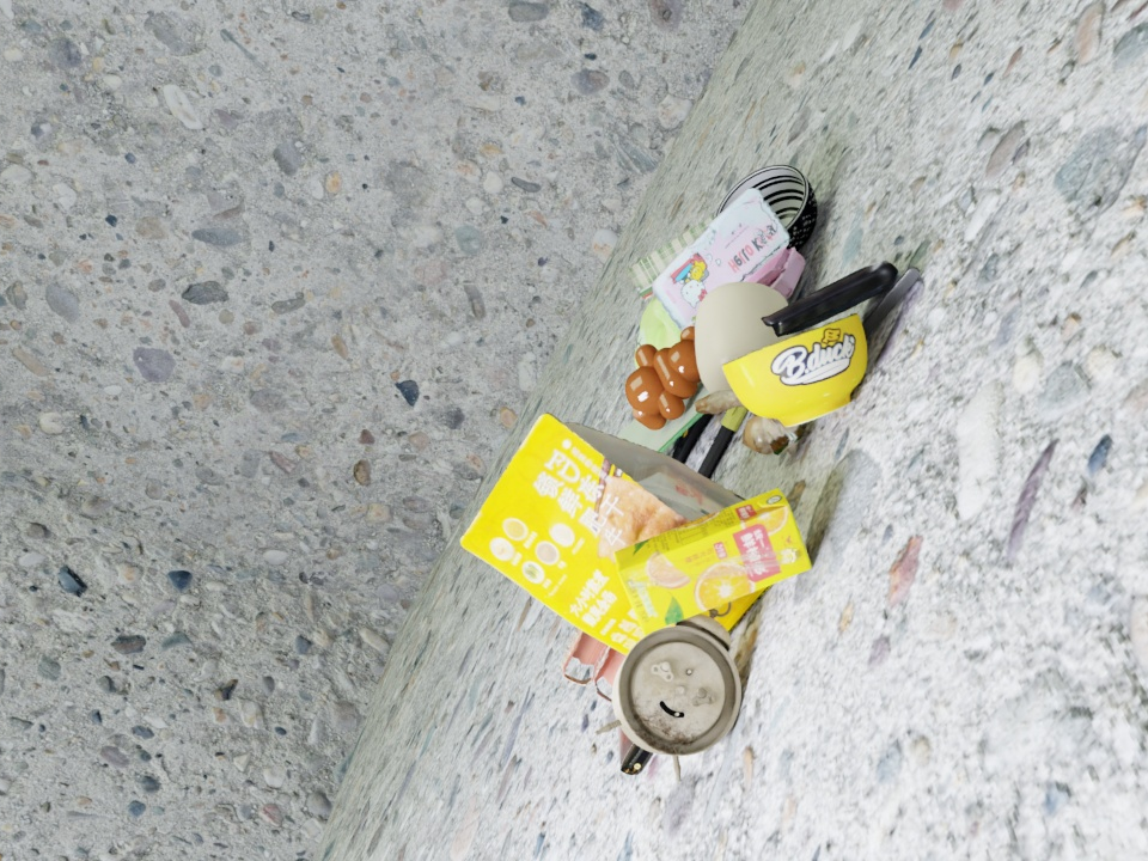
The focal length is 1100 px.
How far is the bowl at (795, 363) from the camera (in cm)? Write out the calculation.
Endpoints: (733, 393), (865, 335)
Actual span ≈ 11.7 cm
Apparent span = √((865 − 733)² + (393 − 335)²) = 144 px
Depth = focal length × actual span / apparent span = 1100 × 11.7 / 144 = 89.4 cm
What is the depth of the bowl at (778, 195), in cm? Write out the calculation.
Endpoints: (731, 189), (815, 229)
Actual span ≈ 10.5 cm
Apparent span = √((815 − 731)² + (229 − 189)²) = 93 px
Depth = focal length × actual span / apparent span = 1100 × 10.5 / 93 = 124.2 cm
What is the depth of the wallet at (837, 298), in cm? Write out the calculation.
Endpoints: (773, 331), (897, 270)
Actual span ≈ 11.5 cm
Apparent span = √((897 − 773)² + (331 − 270)²) = 138 px
Depth = focal length × actual span / apparent span = 1100 × 11.5 / 138 = 91.7 cm
